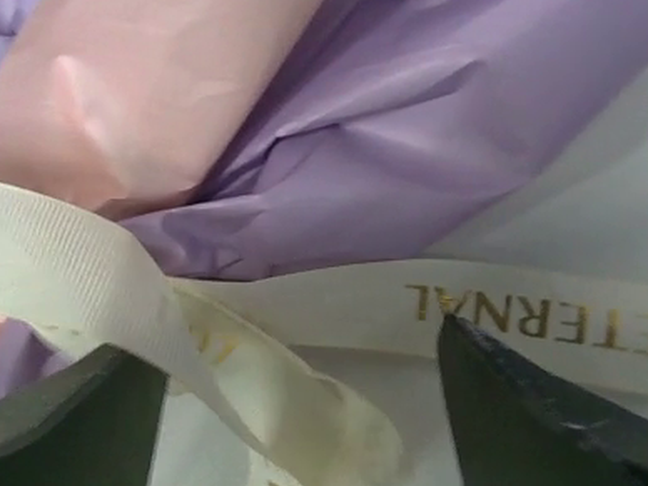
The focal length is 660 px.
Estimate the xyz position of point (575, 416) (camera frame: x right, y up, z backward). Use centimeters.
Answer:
(3.4, -2.4, -8.8)

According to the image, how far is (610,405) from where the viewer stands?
9.4 centimetres

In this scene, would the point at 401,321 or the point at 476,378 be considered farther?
the point at 401,321

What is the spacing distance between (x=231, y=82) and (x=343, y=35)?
0.037 meters

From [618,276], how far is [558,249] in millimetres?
16

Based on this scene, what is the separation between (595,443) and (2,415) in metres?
0.078

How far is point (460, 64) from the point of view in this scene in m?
0.148

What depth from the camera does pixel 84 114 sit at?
13.3 cm

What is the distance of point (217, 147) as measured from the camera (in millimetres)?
141

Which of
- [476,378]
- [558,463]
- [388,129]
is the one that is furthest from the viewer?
[388,129]

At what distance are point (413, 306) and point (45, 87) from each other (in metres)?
0.100

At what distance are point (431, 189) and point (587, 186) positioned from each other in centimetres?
4.6

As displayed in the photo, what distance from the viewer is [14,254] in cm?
12.8

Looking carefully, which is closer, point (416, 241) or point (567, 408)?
point (567, 408)

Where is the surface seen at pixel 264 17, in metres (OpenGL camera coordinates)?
(-0.011, 0.042, -0.123)

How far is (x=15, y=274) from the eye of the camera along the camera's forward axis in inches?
5.05

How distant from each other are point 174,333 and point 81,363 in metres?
0.026

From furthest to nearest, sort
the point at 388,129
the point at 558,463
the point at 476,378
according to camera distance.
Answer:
the point at 388,129
the point at 476,378
the point at 558,463

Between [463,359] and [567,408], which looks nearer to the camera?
[567,408]

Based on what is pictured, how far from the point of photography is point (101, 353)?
11.8 cm

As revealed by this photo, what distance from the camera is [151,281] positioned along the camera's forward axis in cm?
13.3

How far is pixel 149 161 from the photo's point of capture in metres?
0.138

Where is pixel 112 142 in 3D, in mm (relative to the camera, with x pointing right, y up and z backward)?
(-44, 21, -135)
